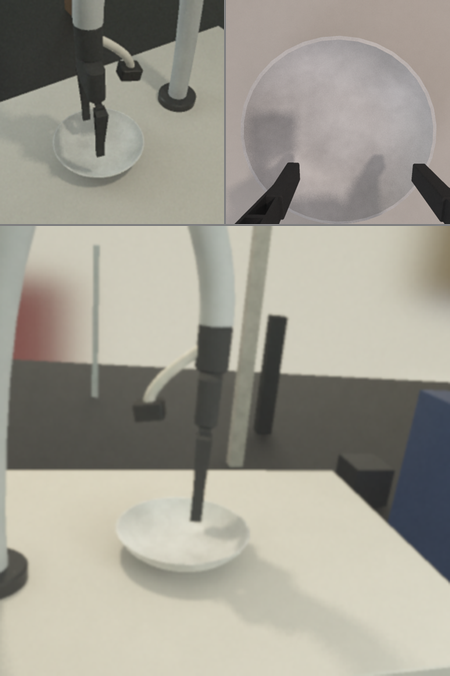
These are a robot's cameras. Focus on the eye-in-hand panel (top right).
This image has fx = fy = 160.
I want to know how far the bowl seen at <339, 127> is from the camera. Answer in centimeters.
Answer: around 18.9cm
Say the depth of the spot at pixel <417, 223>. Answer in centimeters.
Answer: around 21.4cm
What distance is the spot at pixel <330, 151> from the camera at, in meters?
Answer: around 0.194m
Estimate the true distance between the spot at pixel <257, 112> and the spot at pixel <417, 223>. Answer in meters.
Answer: around 0.239m
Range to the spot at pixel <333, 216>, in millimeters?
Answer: around 174mm
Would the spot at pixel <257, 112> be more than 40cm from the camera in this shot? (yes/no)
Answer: no
